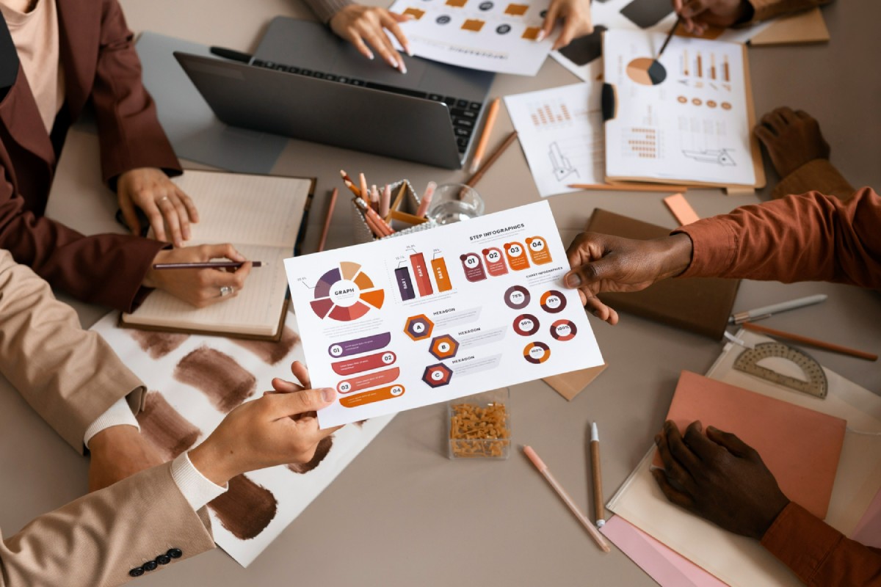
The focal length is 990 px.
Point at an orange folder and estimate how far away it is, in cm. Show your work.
Position in the image: (767, 434)
Endpoints: (678, 384), (834, 472)
Span in the image = √((834 − 678)² + (472 − 384)²) = 179 px
Physical span ≈ 18.4 cm
Depth = focal length × physical span / span in the image = 990 × 18.4 / 179 = 101.8 cm
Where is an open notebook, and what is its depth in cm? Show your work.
Position in the image: (254, 238)
Endpoints: (197, 331), (273, 176)
Span in the image = √((273 − 197)² + (331 − 176)²) = 173 px
Physical span ≈ 19.8 cm
Depth = focal length × physical span / span in the image = 990 × 19.8 / 173 = 113.3 cm
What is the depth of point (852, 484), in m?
0.990
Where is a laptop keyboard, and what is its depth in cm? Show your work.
Position in the image: (455, 105)
Endpoints: (255, 59), (476, 120)
Span in the image = √((476 − 255)² + (120 − 59)²) = 229 px
Physical span ≈ 28.3 cm
Depth = focal length × physical span / span in the image = 990 × 28.3 / 229 = 122.3 cm
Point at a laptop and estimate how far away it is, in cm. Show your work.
Position in the image: (343, 96)
Endpoints: (175, 56), (479, 119)
Span in the image = √((479 − 175)² + (119 − 56)²) = 310 px
Physical span ≈ 36.8 cm
Depth = focal length × physical span / span in the image = 990 × 36.8 / 310 = 117.5 cm
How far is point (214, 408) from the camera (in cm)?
103.7
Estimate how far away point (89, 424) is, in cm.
100.8
